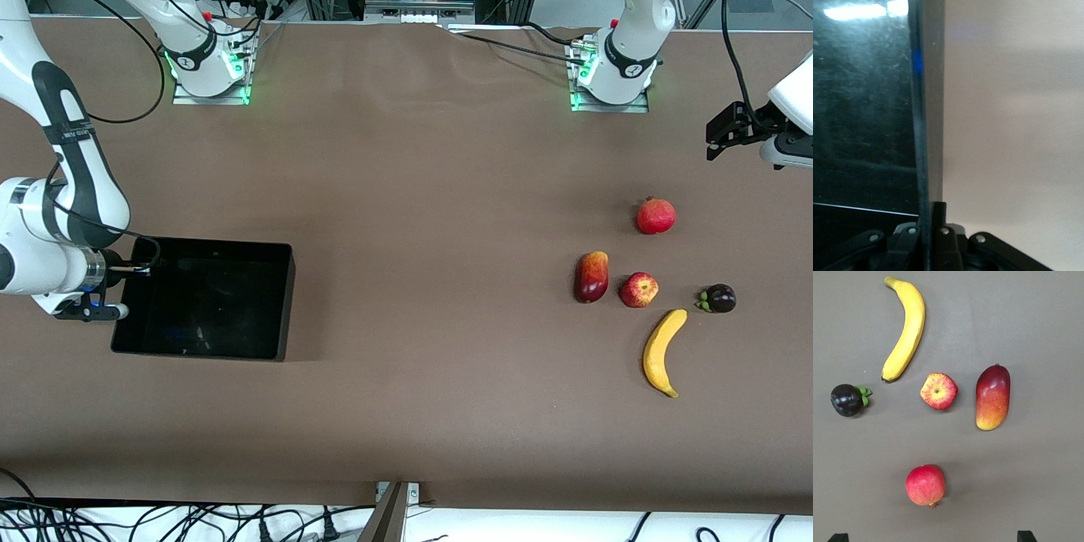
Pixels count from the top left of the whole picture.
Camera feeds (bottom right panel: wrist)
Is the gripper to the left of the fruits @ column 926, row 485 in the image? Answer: No
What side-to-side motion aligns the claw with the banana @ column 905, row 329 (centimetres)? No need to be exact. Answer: Left 8 cm
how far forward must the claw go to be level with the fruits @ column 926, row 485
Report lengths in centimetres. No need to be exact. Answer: Approximately 36 cm
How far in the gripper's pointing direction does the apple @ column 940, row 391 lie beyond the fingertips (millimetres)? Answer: Approximately 350 mm
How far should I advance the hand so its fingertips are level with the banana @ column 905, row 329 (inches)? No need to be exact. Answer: Approximately 14 in
